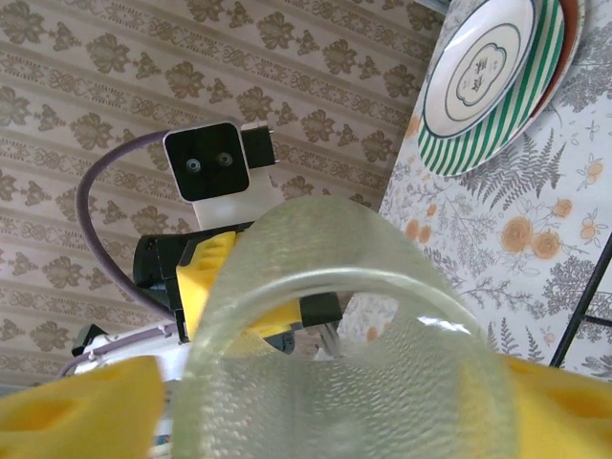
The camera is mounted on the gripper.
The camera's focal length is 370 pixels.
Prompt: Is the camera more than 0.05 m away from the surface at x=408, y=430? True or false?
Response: true

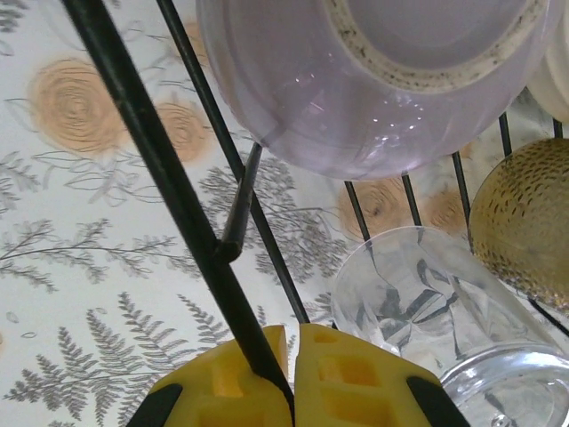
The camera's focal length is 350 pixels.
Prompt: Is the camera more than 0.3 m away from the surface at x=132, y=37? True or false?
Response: false

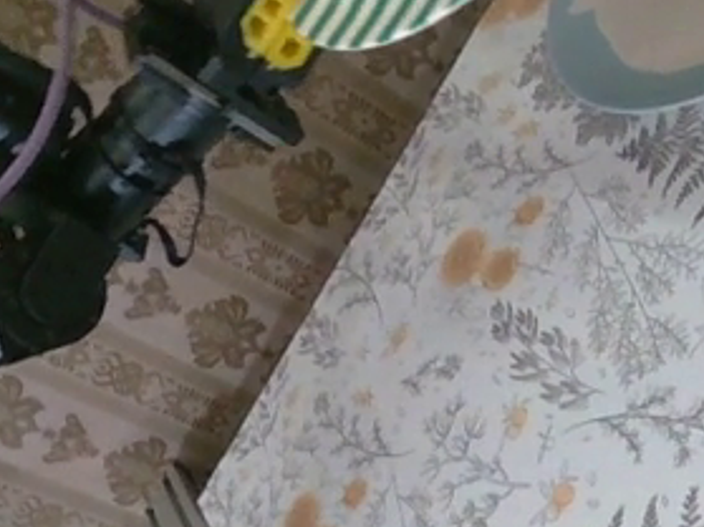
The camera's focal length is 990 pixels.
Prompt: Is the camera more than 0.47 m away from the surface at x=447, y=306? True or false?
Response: true

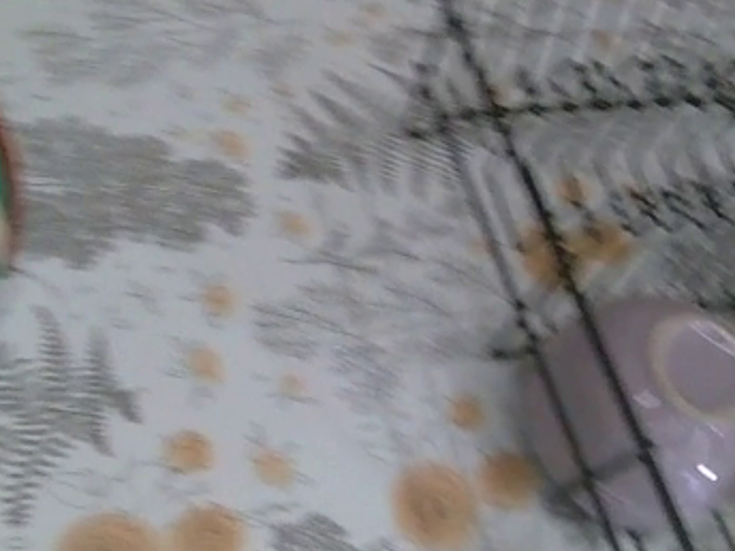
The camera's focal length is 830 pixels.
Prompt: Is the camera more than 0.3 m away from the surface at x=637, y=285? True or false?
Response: true

